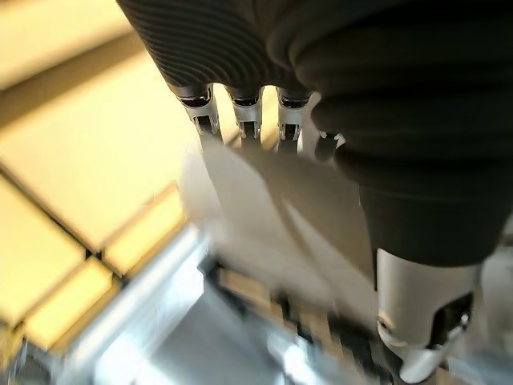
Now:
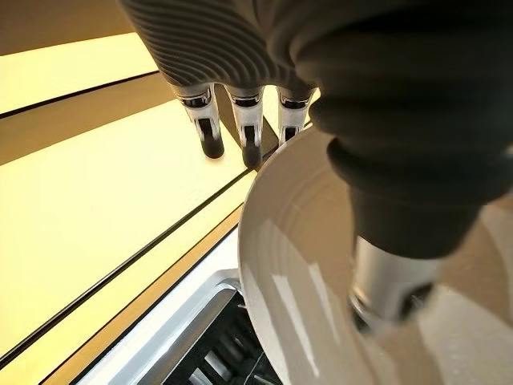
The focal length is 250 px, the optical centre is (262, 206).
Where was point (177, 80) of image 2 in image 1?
on the gripper
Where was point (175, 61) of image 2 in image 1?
on the gripper
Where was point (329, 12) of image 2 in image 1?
on the gripper
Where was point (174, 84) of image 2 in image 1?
on the gripper
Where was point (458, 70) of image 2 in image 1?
on the gripper
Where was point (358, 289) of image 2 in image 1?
on the gripper
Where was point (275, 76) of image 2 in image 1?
on the gripper
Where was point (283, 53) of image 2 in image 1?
on the gripper
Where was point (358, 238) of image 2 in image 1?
on the gripper
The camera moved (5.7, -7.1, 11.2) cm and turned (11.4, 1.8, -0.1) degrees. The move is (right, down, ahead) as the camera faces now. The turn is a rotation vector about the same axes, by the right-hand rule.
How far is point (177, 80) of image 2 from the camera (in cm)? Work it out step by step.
Same point in image 1: it moves with the camera, so can't triangulate
Depth ≈ 9.2 cm
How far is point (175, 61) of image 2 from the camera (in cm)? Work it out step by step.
Same point in image 1: it moves with the camera, so can't triangulate
Depth ≈ 8.1 cm
